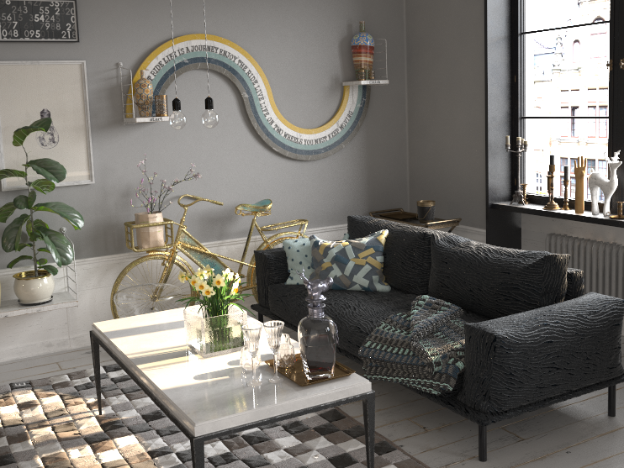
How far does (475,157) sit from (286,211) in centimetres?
146

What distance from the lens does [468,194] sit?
5566 millimetres

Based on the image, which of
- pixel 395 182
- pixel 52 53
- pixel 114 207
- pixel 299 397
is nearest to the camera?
pixel 299 397

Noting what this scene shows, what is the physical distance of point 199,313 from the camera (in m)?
3.33

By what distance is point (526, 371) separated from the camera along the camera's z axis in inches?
126

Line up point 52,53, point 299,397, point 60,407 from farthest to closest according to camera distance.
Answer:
1. point 52,53
2. point 60,407
3. point 299,397

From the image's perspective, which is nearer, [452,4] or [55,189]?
[55,189]

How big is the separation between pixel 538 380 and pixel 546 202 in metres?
2.21

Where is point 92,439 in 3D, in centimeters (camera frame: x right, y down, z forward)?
(-104, 97, 353)

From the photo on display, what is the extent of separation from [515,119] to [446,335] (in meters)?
2.32

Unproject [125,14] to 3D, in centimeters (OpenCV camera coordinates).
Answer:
(-124, -146, 485)

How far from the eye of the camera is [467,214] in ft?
18.4

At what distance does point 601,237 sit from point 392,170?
178 cm

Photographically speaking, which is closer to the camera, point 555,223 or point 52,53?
point 52,53

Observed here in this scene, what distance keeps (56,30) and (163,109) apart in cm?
83

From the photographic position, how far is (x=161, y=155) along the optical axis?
16.7 ft

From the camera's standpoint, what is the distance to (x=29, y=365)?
466cm

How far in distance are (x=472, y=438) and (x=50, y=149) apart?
3.08 m

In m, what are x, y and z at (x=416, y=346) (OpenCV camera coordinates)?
(0.48, 0.51, 3.45)

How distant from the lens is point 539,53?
4447 centimetres

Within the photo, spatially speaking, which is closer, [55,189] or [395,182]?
[55,189]

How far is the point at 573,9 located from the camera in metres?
42.0

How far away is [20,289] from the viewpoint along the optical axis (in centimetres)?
451
